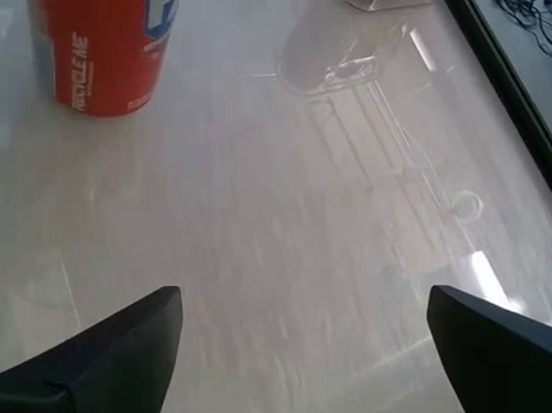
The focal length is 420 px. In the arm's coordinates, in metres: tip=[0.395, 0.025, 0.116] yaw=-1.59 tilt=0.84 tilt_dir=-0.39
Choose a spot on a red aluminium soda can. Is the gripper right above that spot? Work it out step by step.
Red aluminium soda can: pixel (99, 37)
Where the gripper would land: (201, 355)
Gap right in the image ≈ -0.070 m
Gap up in the image ≈ 0.129 m
Image right, in the arm's axes = (cos(yaw), sin(yaw)) = (cos(-1.59), sin(-1.59)) = (-0.019, -1.000)
Image up, in the arm's axes = (-sin(yaw), cos(yaw)) = (1.000, -0.019)
Move = gap right × image right + gap up × image up = -0.070 × (-0.019, -1.000) + 0.129 × (1.000, -0.019) = (0.130, 0.068) m
New position = tip + move = (0.395, 0.025) + (0.130, 0.068) = (0.525, 0.093) m
Length of the move = √(0.130² + 0.068²) = 0.147 m
Lined up (within 0.02 m)? 0.147 ≥ 0.02, so no
